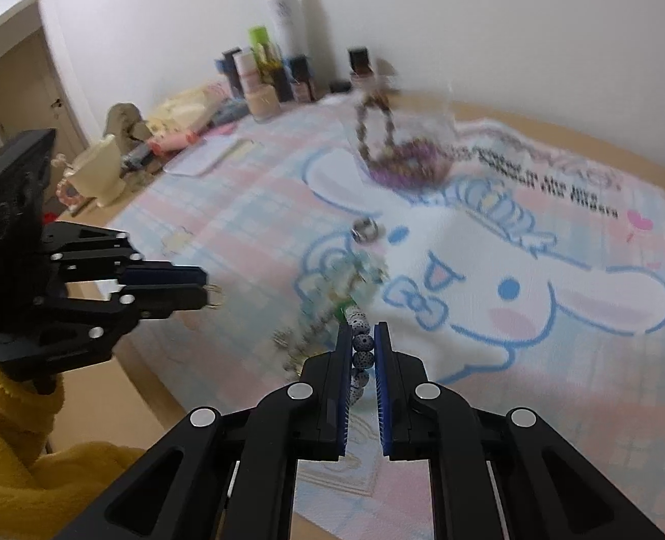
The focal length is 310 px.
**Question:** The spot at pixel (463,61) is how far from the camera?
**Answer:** Close to 33.6 cm.

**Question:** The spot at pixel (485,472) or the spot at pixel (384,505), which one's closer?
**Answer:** It's the spot at pixel (485,472).

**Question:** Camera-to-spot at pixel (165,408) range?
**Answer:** Its depth is about 17.4 cm.

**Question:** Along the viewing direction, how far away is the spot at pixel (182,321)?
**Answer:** It's roughly 21.5 cm from the lens.

